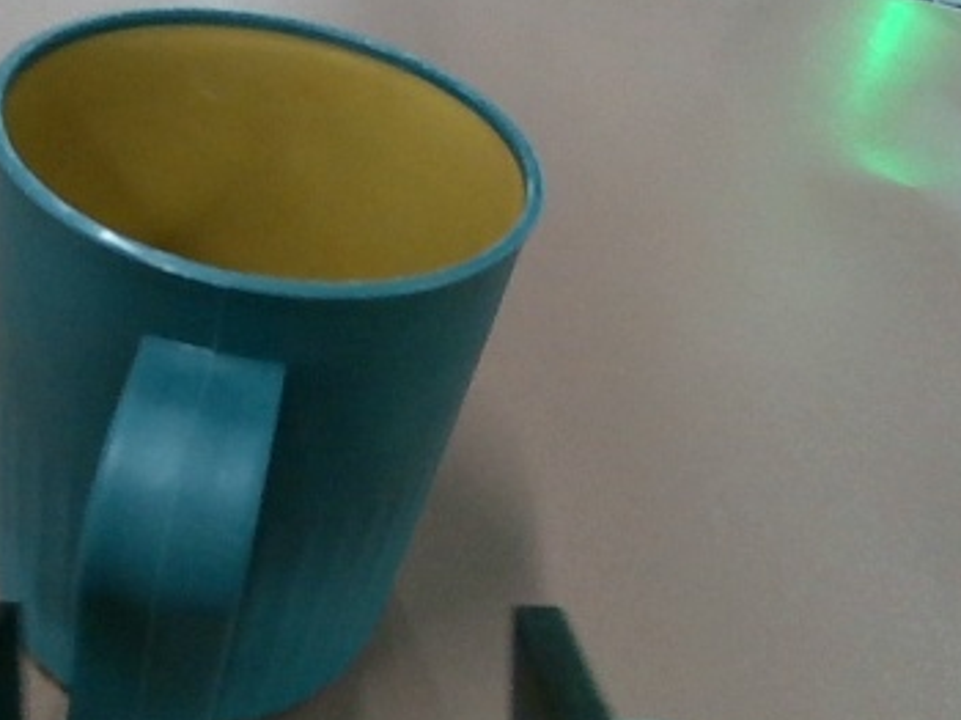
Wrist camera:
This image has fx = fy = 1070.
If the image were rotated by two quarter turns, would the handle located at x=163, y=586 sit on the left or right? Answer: Right
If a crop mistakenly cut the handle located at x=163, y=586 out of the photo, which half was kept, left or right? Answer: Right
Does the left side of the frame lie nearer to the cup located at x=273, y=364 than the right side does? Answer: Yes
